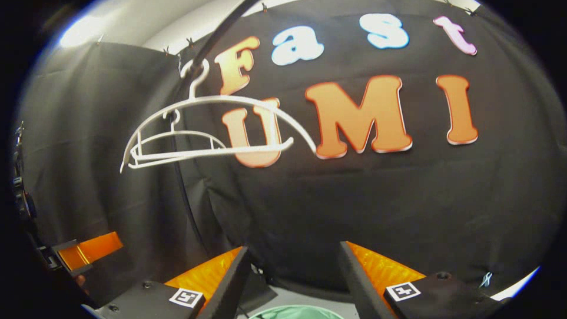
What's the spatial distance between the surface at (x=173, y=200) and the surface at (x=323, y=199), in m?
Answer: 0.633
Between the surface at (x=248, y=222) and the surface at (x=400, y=170), what's closest to the camera?
Answer: surface at (x=400, y=170)
Please tell me the depth of the surface at (x=173, y=200) as seen from the camera. In m, please.
Answer: 0.716
In three-dimensional space, how far apart are the surface at (x=400, y=170) and the surface at (x=248, y=222), in m?
Answer: 0.609
How far does the camera sit from the surface at (x=420, y=156), in m?
Answer: 0.483
Looking at this photo, what's the depth of the surface at (x=323, y=199), in m?
Answer: 0.606
